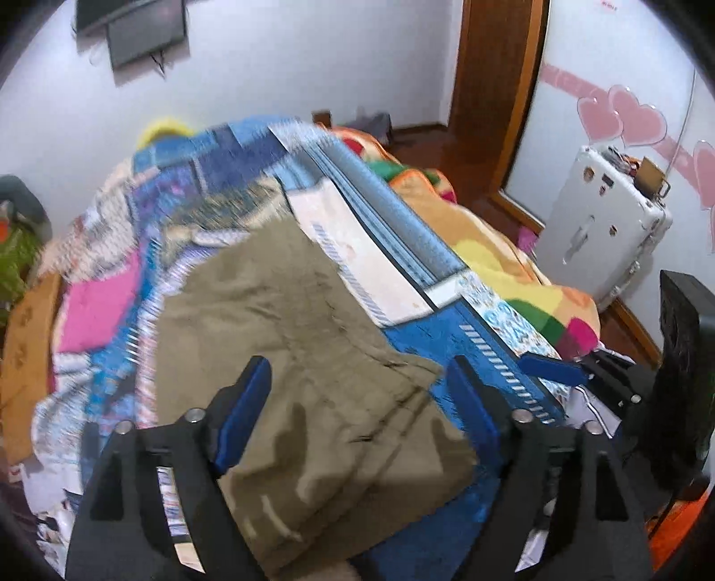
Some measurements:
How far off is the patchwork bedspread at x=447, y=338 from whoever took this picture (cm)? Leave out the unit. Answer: 27.9
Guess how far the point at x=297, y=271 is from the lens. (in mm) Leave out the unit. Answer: 283
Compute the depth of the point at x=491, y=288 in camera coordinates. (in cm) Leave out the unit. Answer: 32.4
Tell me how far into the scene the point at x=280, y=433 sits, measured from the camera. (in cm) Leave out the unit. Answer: 15.8
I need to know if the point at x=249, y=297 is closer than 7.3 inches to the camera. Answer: no
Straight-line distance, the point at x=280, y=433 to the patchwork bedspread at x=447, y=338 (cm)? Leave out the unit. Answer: 19.4
